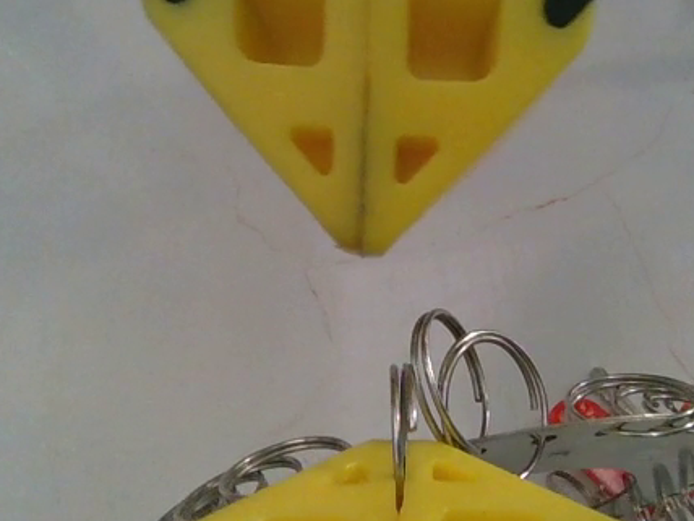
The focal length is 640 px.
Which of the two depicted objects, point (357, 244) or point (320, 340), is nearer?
point (357, 244)

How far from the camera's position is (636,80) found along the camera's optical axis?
0.946ft

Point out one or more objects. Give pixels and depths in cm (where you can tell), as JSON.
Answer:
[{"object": "keyring", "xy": [646, 378]}, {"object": "red key", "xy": [607, 479], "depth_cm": 20.6}]

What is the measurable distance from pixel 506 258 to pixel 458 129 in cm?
20.0

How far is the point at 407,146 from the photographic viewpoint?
75 mm

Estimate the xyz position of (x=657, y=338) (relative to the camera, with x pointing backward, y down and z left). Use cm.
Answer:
(-23.1, 2.9, -11.6)

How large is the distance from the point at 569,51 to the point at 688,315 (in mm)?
198

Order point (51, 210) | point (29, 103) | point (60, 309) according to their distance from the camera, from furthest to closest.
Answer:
1. point (29, 103)
2. point (51, 210)
3. point (60, 309)

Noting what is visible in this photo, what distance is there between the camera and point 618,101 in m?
0.28

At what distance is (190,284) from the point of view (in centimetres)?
30.7

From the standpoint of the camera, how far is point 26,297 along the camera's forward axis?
33.3 centimetres

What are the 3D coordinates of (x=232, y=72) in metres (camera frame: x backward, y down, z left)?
(-0.073, -0.022, 0.013)

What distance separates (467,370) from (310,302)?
3.01 inches

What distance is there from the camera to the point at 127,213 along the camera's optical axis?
1.119 ft

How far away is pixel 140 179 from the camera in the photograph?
13.82 inches

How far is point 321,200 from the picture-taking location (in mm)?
77

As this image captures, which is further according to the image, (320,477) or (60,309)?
(60,309)

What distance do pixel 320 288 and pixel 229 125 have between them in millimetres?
120
